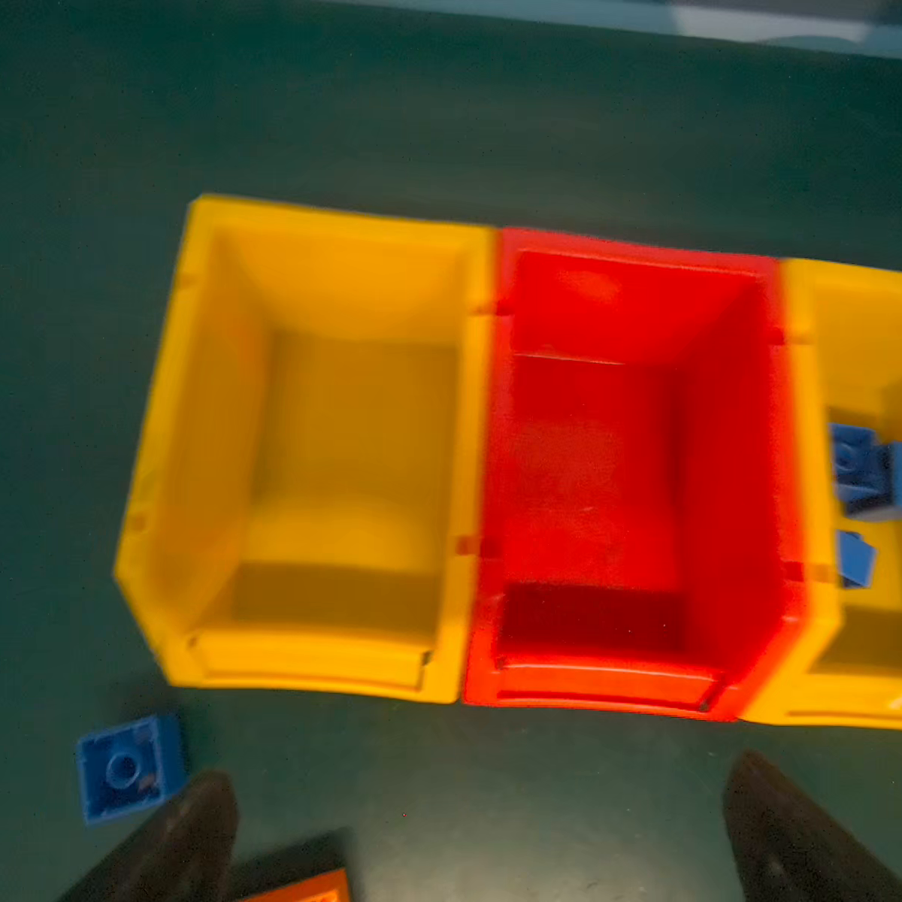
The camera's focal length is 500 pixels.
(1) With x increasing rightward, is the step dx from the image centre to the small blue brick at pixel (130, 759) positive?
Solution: no
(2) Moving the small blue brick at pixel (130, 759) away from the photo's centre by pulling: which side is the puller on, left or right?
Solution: left
